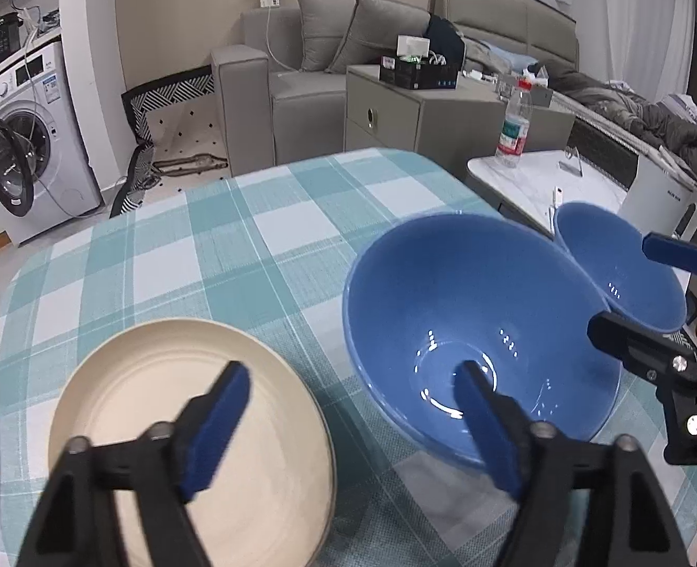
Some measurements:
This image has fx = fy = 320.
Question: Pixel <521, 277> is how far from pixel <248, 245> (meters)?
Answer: About 0.260 m, straight-line.

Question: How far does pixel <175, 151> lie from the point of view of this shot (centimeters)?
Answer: I'd say 149.6 cm.

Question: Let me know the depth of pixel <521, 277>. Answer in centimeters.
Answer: About 20.9 cm.

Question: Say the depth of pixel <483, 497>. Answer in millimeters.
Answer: Close to 166 mm.

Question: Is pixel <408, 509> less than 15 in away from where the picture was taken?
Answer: Yes.

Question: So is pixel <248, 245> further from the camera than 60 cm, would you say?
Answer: No.

